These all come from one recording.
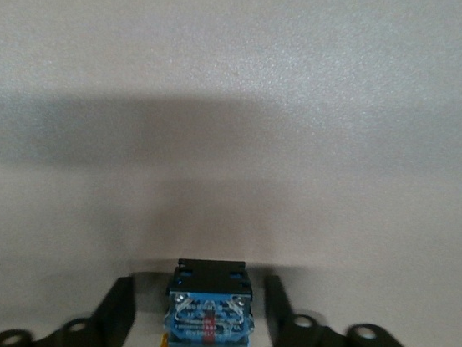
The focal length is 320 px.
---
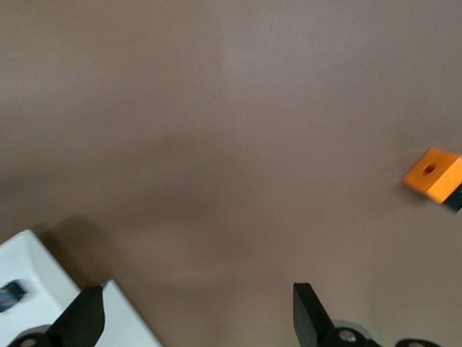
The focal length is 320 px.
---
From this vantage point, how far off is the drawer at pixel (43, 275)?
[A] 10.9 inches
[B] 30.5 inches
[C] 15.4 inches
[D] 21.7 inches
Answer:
[D]
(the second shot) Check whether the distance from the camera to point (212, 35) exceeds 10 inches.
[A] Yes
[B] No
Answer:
[A]
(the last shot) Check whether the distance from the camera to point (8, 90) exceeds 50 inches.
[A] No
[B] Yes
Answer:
[A]
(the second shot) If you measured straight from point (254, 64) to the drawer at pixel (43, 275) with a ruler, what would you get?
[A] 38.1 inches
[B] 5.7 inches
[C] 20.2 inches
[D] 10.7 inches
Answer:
[C]
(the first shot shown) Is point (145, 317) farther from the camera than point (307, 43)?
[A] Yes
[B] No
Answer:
[A]
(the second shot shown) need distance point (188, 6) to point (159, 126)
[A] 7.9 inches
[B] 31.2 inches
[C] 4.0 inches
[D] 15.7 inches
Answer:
[A]
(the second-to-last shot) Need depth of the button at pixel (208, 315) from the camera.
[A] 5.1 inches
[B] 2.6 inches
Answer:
[A]
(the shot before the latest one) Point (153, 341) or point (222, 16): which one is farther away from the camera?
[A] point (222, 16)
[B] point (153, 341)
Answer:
[B]
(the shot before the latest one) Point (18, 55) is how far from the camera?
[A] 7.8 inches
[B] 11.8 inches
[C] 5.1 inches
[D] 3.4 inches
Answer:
[C]
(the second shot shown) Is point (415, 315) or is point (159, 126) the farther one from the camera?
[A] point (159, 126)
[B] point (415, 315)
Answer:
[B]
